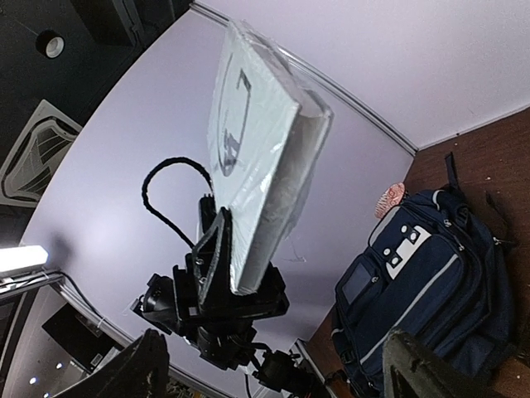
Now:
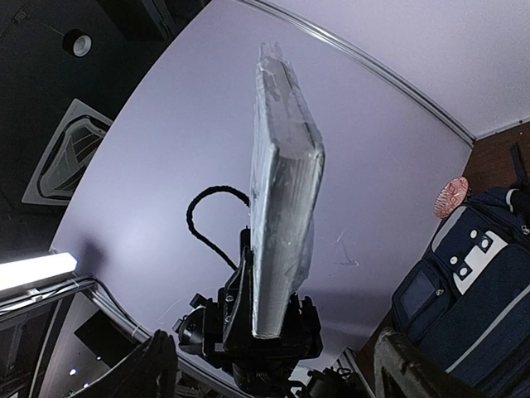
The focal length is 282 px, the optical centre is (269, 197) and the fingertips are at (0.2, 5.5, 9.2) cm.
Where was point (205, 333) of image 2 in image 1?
[178, 298]
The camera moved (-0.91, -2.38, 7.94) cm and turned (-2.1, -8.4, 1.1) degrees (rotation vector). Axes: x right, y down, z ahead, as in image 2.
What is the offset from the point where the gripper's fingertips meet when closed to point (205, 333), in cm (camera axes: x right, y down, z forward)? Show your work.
Same point in image 1: (178, 298)
Lens distortion: too large to triangulate
Depth by eye ~ 21.6 cm
Right of the camera ~ -5.4 cm
Down from the camera ~ 11.6 cm
From the fingertips = (right, down, depth) - fingertips = (-5.4, 11.6, 21.6) - (0.2, 5.5, 9.2) = (-5.6, 6.1, 12.4) cm
If I closed now, would that point be between the fingertips? no
